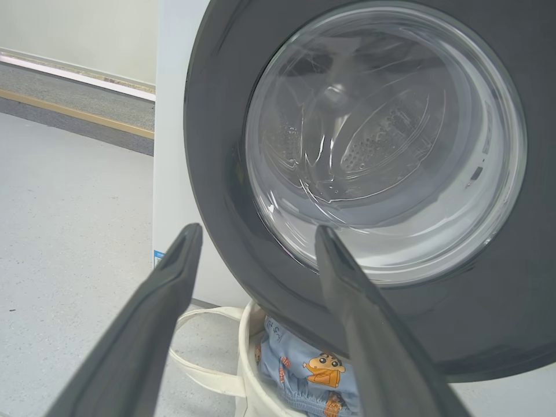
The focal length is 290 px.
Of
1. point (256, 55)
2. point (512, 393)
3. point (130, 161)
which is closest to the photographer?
point (256, 55)

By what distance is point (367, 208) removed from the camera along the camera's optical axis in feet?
1.68

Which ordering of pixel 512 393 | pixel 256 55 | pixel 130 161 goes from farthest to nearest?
pixel 130 161
pixel 512 393
pixel 256 55

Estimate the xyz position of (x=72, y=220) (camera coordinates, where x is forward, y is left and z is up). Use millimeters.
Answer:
(827, 615, -36)

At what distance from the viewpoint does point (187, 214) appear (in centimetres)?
54.0

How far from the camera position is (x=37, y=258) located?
697 millimetres

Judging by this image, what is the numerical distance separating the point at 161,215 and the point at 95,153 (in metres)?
0.85

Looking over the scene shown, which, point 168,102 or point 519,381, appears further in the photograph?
point 519,381

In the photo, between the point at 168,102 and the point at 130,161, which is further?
the point at 130,161

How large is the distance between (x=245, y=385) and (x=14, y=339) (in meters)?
0.50

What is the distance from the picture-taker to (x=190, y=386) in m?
0.55

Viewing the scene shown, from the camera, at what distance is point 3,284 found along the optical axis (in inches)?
24.28

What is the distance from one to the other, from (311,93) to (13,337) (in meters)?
0.73

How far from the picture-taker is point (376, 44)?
0.37 meters

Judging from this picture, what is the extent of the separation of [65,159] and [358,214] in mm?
1138

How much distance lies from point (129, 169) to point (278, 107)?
0.90 m

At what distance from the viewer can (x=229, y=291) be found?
0.65m

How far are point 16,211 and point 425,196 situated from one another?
3.487 feet

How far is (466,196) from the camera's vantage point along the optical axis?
0.46m

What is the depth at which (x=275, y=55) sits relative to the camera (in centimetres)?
37.8

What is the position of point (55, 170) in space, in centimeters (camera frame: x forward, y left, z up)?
(100.1, 81.4, 13.8)

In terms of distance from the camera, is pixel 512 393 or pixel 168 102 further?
pixel 512 393

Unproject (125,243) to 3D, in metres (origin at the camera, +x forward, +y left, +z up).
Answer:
(0.804, 0.436, -0.101)
